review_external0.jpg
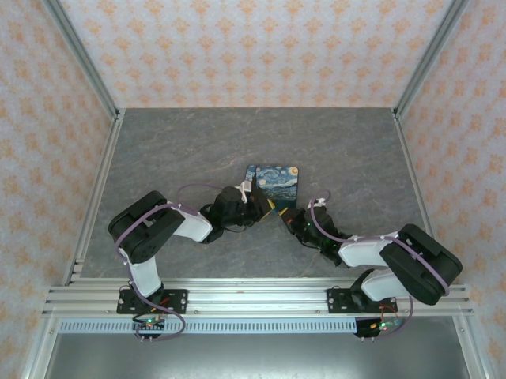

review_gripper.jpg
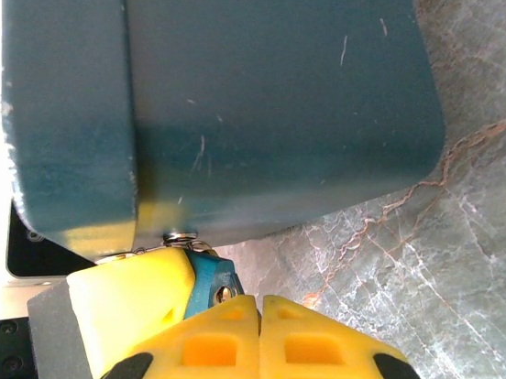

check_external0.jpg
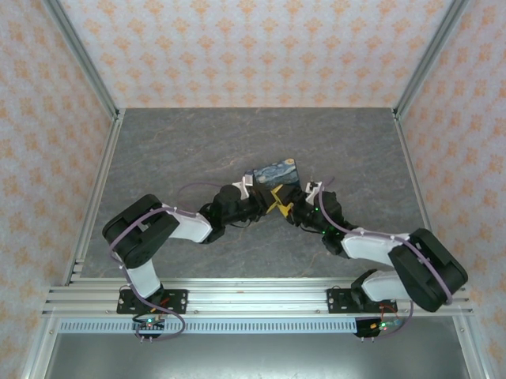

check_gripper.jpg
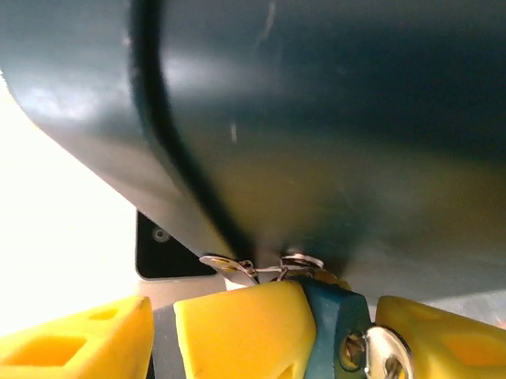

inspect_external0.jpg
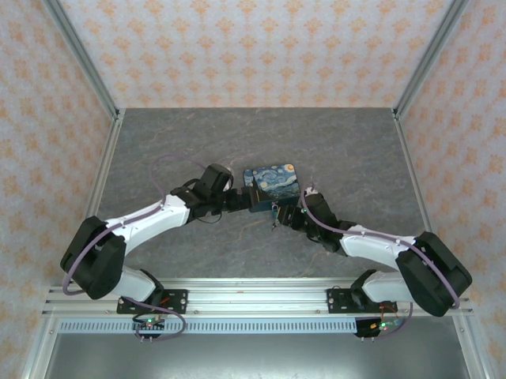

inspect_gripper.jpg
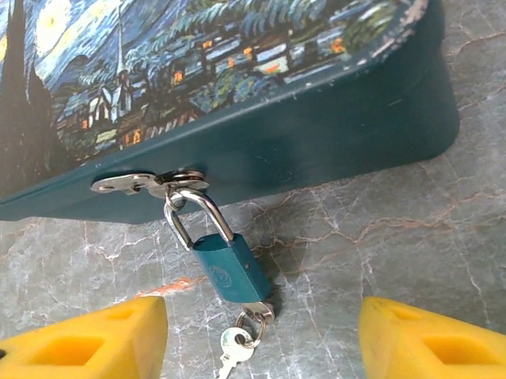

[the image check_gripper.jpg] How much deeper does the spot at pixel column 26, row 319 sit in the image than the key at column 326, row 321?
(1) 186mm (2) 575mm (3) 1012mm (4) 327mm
2
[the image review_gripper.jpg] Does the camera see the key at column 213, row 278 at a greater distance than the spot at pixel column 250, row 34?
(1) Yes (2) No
1
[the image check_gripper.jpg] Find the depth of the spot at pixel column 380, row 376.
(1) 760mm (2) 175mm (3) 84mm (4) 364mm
3
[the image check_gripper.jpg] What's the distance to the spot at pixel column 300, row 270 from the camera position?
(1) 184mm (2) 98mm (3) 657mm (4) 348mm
2
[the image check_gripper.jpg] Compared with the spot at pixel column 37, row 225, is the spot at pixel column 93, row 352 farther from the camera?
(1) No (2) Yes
1
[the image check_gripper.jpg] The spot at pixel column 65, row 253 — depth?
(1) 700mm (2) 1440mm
1
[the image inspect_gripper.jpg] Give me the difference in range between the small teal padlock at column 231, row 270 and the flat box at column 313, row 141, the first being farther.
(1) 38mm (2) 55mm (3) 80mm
1
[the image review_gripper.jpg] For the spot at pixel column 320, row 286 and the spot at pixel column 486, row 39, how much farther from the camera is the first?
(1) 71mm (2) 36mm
1
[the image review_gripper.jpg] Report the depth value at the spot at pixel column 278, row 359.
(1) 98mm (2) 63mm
2
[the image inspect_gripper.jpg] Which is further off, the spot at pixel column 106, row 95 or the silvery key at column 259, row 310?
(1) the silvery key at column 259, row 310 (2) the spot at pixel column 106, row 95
1
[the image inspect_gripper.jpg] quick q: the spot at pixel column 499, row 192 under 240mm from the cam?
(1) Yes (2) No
1
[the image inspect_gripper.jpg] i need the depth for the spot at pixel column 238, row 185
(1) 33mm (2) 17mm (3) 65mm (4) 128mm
4
